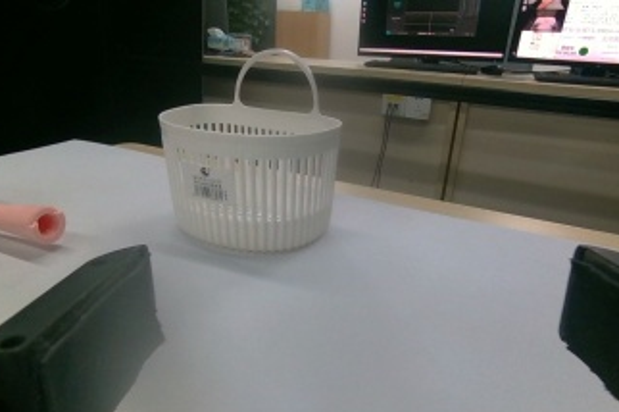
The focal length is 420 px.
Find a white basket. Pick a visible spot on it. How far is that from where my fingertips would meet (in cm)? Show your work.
Where the fingertips would meet: pixel (351, 254), depth: about 11.2 cm
White basket: pixel (252, 156), depth: about 30.9 cm
Forward = object depth - fingertip depth = 30.9 - 11.2 = 19.7 cm
Right of the fingertips: about -5.7 cm
Down from the fingertips: about -6.0 cm
Total distance = sqrt(forward^2 + right^2 + down^2) = sqrt(19.7^2 + (-5.7)^2 + (-6.0)^2) = 21.4 cm
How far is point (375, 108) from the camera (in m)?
1.507
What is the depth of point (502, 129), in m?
1.401
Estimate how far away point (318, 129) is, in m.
0.383
